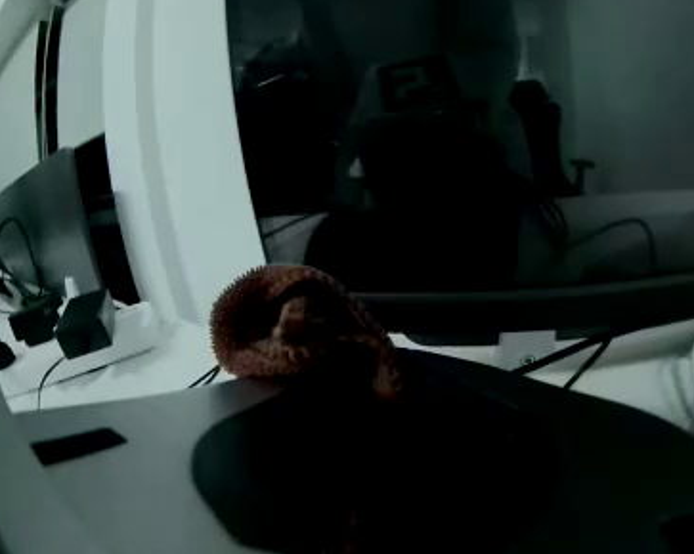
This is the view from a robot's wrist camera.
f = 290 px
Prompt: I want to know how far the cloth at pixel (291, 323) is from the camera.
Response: about 9.6 centimetres

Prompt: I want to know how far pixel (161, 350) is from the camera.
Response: about 31.4 centimetres

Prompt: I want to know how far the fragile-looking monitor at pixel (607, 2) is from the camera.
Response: about 3.7 centimetres

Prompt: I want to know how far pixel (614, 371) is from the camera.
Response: about 16.0 centimetres

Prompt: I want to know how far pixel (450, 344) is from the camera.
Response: about 21.5 centimetres

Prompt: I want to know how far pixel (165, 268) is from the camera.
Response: about 43.0 centimetres

